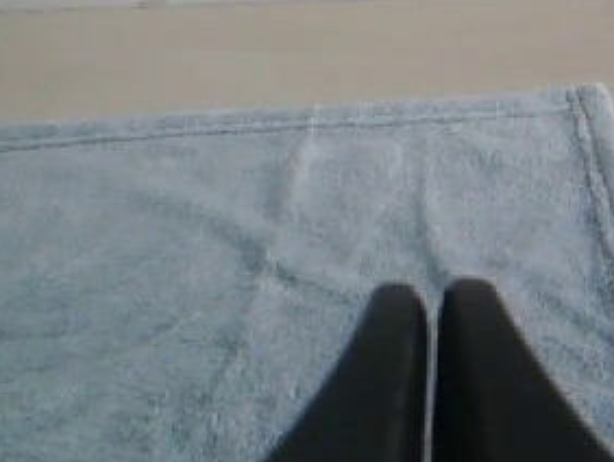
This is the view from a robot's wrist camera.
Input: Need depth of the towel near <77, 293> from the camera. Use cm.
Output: 47.0 cm
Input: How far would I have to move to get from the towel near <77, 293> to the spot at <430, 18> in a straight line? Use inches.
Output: 11.6 in
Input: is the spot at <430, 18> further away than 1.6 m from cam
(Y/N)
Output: N
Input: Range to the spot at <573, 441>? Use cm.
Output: 8.5 cm
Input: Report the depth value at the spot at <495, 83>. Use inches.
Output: 22.6 in
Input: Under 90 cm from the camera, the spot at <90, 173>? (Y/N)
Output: Y
